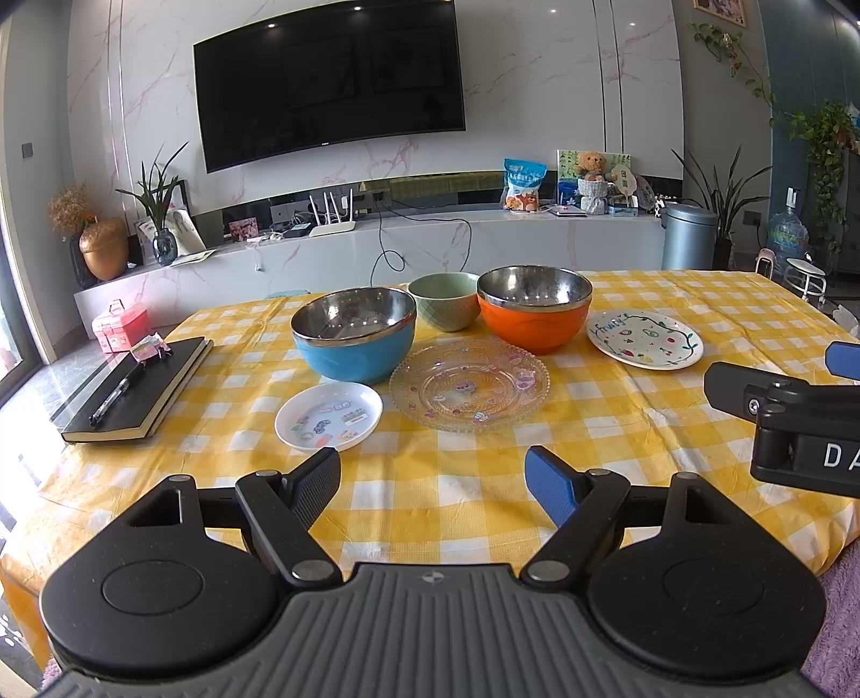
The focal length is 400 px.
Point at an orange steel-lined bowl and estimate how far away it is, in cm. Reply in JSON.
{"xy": [536, 308], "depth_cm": 36.0}
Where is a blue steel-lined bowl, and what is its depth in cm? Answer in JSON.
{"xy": [342, 345], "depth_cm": 33.4}
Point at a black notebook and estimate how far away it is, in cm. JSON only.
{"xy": [150, 396], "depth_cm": 36.1}
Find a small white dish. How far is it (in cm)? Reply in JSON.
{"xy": [336, 415], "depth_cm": 34.8}
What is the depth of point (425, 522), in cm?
24.5
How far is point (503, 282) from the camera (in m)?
0.448
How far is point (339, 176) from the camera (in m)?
1.633
